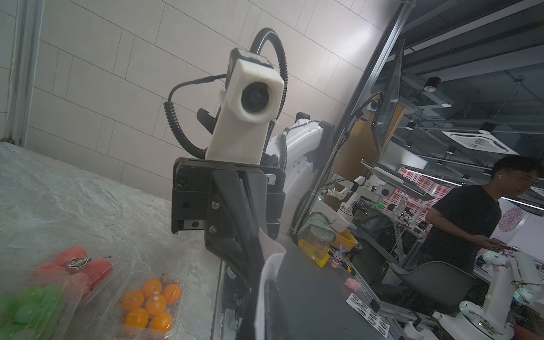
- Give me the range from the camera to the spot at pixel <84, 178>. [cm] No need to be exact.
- I'd say 56 cm.
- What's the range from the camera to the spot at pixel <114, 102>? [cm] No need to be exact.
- 61 cm from the camera.
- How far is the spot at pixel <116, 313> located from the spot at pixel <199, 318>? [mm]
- It comes to 129 mm.
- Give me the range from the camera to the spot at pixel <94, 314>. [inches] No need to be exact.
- I'd say 11 in.
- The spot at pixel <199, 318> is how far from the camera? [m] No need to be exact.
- The spot at pixel <199, 318> sits about 0.34 m away.
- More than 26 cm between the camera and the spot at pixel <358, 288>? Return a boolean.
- True
